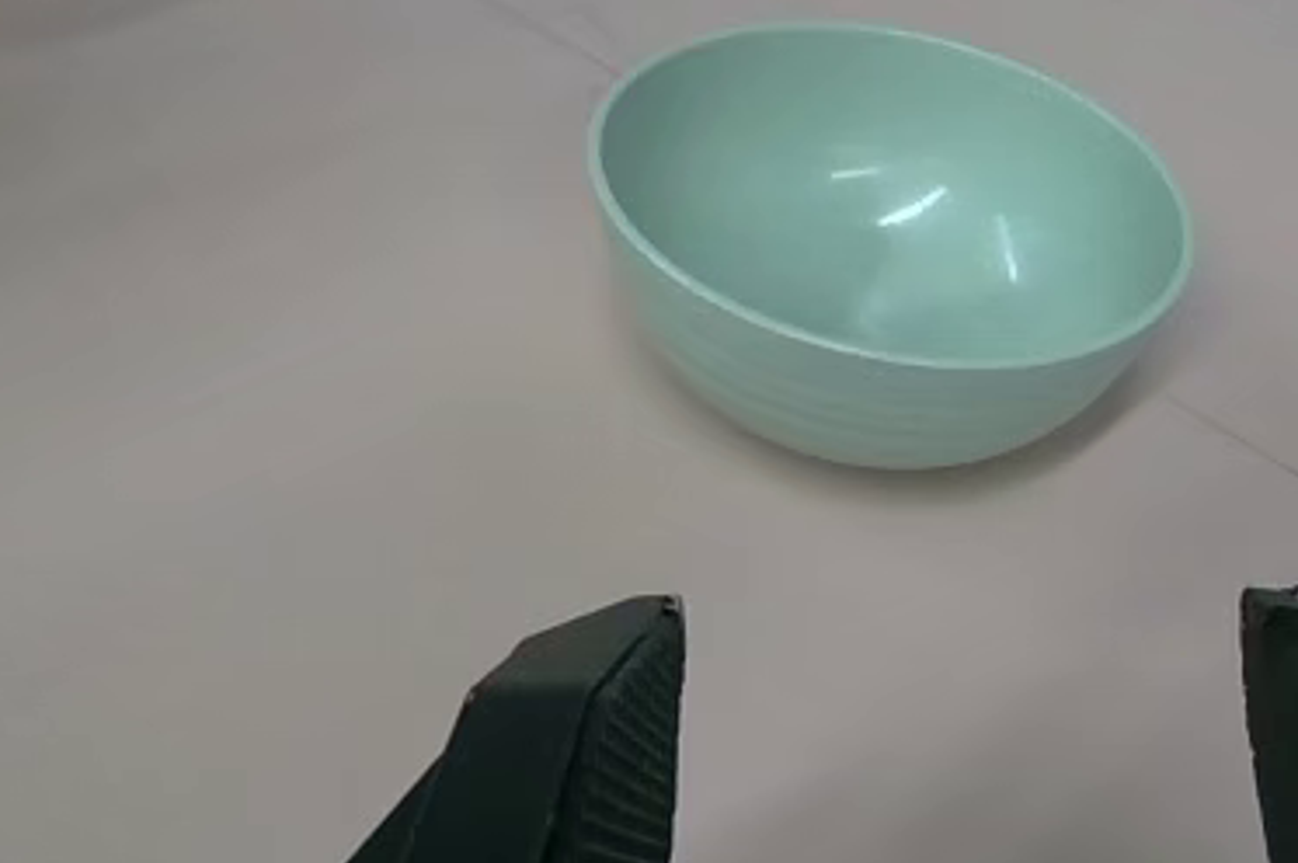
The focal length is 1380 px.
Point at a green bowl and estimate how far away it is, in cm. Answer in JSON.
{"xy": [889, 234], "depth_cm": 34.4}
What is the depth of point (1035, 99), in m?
0.341
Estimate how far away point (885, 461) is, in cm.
28.2
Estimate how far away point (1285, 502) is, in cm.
32.4
